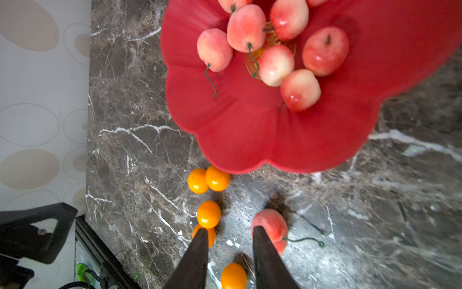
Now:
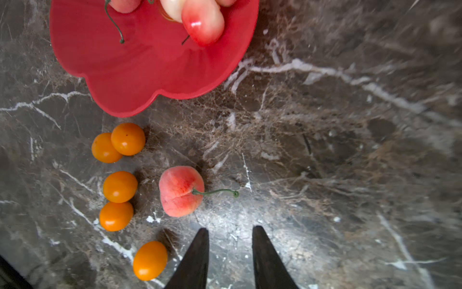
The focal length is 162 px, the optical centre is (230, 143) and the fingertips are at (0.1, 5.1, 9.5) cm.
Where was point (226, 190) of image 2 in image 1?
[311, 239]
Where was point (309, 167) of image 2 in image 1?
[403, 234]
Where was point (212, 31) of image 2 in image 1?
[311, 104]
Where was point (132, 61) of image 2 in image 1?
[224, 115]
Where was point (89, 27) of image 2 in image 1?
[191, 86]
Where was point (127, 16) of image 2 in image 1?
[218, 72]
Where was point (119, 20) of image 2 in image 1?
[212, 76]
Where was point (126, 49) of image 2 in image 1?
[216, 101]
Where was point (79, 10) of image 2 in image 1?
[185, 74]
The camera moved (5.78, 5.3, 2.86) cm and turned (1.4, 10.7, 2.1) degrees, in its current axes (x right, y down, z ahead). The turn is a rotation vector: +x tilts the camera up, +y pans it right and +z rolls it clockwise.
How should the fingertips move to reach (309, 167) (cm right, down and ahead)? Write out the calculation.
Same point in image 1: (403, 234)
Lens distortion: small, but non-square pixels can throw off triangulation
Depth by eye: about 13.3 cm
Right of the camera: about 6.5 cm
Down from the camera: about 1.8 cm
From the fingertips = (right, down, depth) - fingertips = (6.5, 1.8, 13.3) - (0.1, 5.1, 9.5) = (6.4, -3.3, 3.8) cm
Between the fingers? no
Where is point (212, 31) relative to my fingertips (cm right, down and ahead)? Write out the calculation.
Same point in image 1: (311, 104)
Lens distortion: small
Corrected for the turn = (311, 104) rotated by (-1.4, -10.7, -2.1) degrees = (274, 109)
Shift in y = 109 - 31 = 78 px
Pixels from centre = 109 - 143 = -34 px
Depth = (focal length * move down - pixels from centre * move ahead) / shift = (162 * 5.3 - (-34) * 2.86) / 78 = (858.6 - (-97.24)) / 78 = 955.84 / 78 = 12.3 cm
Right of the camera: about -1.3 cm
Down from the camera: about -7.9 cm
From the fingertips = (right, down, depth) - fingertips = (-1.3, -7.9, 12.3) - (0.1, 5.1, 9.5) = (-1.4, -13.0, 2.8) cm
Between the fingers? no
